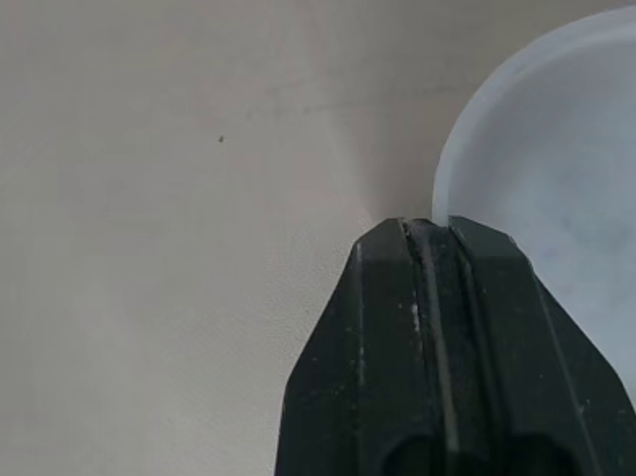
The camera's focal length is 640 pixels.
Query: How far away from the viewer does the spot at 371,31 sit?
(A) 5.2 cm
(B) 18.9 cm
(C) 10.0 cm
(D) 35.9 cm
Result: (C)
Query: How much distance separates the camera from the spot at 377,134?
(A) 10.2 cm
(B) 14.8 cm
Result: (A)
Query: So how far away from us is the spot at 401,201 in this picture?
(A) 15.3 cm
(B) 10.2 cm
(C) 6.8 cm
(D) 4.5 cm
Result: (B)
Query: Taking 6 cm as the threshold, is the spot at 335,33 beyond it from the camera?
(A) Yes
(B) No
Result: (A)
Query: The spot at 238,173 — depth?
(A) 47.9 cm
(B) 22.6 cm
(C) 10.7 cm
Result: (C)
